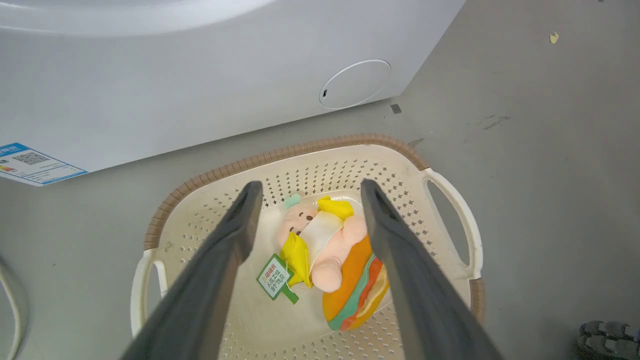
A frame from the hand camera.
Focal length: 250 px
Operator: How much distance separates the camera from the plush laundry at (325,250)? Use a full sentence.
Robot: The camera is separated from the plush laundry at (325,250) by 30.0 centimeters.
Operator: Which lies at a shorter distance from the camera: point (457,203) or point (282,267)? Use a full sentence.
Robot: The nearer to the camera, of point (457,203) and point (282,267), is point (457,203).
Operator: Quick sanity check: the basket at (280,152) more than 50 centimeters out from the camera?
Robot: no
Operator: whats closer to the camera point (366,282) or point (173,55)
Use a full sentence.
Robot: Between point (366,282) and point (173,55), the one closer to the camera is point (173,55).
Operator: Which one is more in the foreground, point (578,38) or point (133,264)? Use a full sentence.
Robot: Measured from the camera, the closer of point (578,38) and point (133,264) is point (133,264).
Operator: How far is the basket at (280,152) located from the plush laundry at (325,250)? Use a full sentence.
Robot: A string stretched from the basket at (280,152) to the plush laundry at (325,250) would measure 13.3 centimeters.
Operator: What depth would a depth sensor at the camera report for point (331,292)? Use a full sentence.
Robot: Along the camera's viewing axis, point (331,292) is 28.2 centimeters out.
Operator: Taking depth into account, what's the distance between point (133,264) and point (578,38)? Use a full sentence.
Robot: The straight-line distance between point (133,264) and point (578,38) is 111.8 centimeters.
